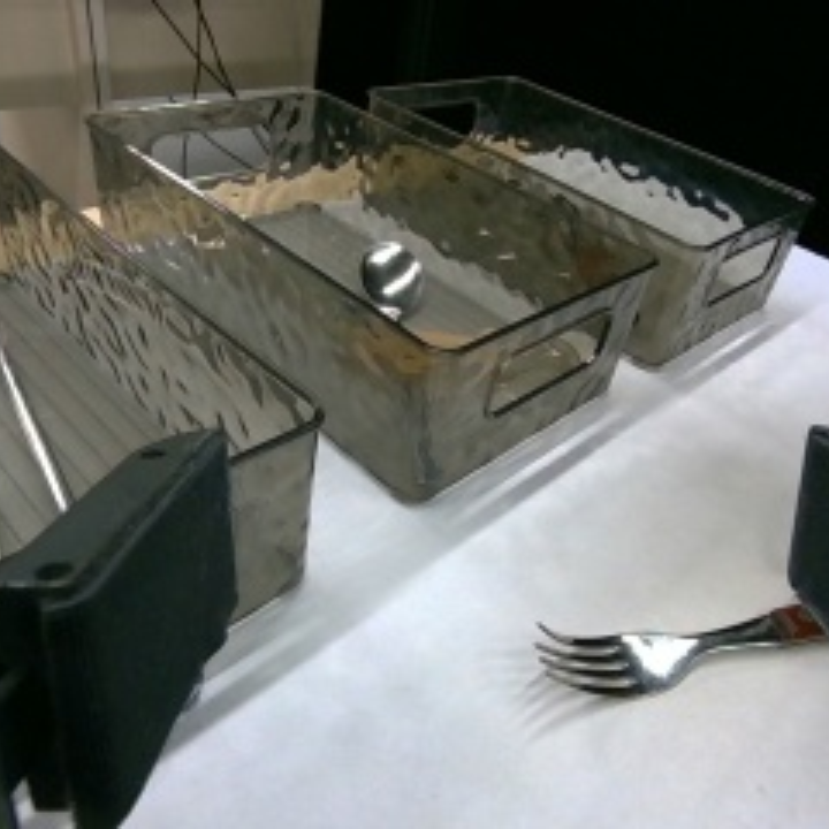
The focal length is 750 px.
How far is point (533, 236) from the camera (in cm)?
40.0
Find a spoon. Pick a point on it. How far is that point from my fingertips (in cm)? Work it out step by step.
Where the fingertips would meet: at (519, 464), depth ~ 11.4 cm
Spoon: at (392, 271), depth ~ 41.0 cm
Ahead = object depth - fingertip depth = 41.0 - 11.4 = 29.6 cm
Right of the fingertips ~ -4.4 cm
Down from the fingertips ~ -8.6 cm
Straight-line distance = sqrt(ahead**2 + right**2 + down**2) = sqrt(29.6**2 + (-4.4)**2 + (-8.6)**2) = 31.1 cm
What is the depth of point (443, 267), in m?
0.459
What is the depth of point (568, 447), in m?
0.353
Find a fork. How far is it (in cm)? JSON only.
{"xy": [626, 664], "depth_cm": 26.0}
